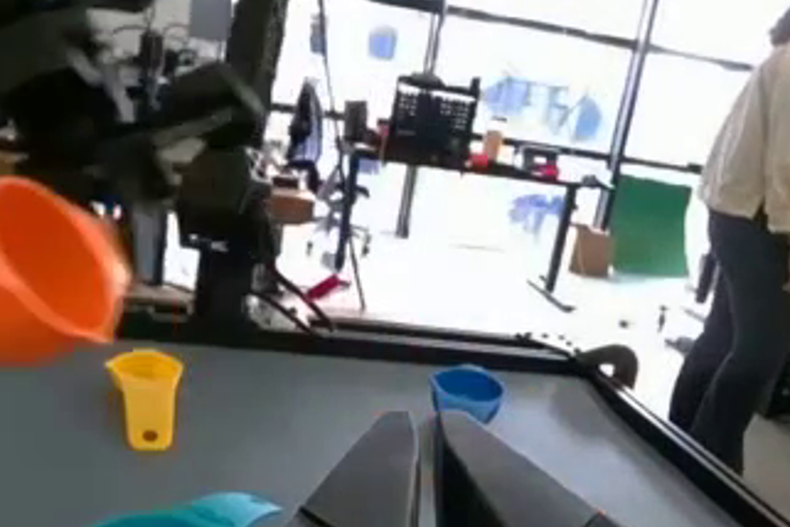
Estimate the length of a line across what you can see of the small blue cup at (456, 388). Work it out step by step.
Actual size ≈ 5.8 cm
Edges: (430, 381), (499, 400)
Size in the image = sqrt((499 - 430)^2 + (400 - 381)^2) = 72 px
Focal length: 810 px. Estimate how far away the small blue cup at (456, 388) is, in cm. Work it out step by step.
Distance = focal length * actual size / size in the image = 810 * 5.8 / 72 = 65.2 cm
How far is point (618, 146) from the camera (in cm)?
476.2
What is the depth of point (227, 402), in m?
0.653
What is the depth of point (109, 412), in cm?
60.0
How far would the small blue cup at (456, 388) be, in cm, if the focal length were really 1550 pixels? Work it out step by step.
Distance = focal length * actual size / size in the image = 1550 * 5.8 / 72 = 124.9 cm
